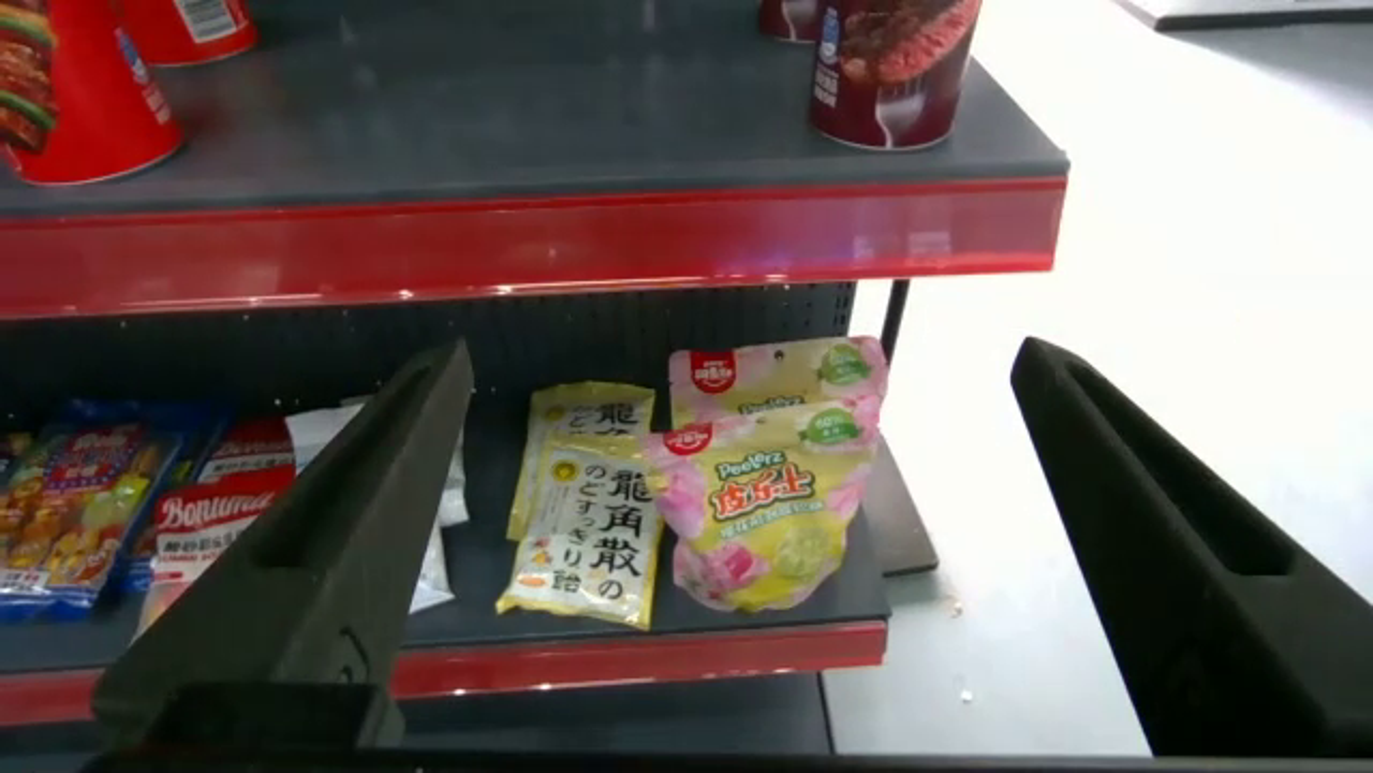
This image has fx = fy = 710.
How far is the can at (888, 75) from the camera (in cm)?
29.3
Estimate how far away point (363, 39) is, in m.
0.441
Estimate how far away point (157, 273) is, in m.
0.288
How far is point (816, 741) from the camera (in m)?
0.958
